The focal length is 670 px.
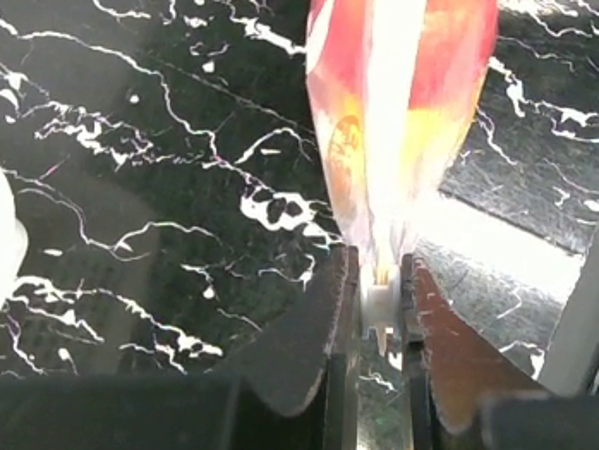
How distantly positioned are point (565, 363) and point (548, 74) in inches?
6.91

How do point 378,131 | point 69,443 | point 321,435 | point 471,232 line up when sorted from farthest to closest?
1. point 471,232
2. point 378,131
3. point 321,435
4. point 69,443

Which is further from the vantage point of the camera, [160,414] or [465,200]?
[465,200]

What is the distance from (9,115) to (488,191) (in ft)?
0.961

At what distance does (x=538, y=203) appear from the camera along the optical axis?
1.277 feet

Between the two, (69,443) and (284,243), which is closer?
(69,443)

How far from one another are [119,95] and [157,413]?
0.403 meters

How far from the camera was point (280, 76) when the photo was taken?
0.410 m

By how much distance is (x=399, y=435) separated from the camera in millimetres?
391

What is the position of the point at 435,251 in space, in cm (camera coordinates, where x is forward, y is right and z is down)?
(39.5, 8.1, 1.6)

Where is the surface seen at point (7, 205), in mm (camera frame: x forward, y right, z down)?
(311, -126, -9)

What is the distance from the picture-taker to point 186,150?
16.27 inches

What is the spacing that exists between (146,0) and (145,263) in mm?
161

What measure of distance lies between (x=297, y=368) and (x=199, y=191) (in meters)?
0.334

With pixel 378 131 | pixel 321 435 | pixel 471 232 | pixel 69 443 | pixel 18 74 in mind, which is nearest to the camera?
pixel 69 443

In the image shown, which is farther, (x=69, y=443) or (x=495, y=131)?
(x=495, y=131)

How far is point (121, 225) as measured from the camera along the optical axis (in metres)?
0.415

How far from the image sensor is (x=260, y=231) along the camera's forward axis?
1.331 feet

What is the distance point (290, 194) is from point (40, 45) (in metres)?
0.180

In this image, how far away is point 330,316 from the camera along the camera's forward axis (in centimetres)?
10.2

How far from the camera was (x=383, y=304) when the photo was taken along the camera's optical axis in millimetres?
137

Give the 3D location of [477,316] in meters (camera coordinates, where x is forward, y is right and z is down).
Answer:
(0.389, 0.105, 0.054)

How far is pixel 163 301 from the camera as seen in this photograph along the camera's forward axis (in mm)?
409
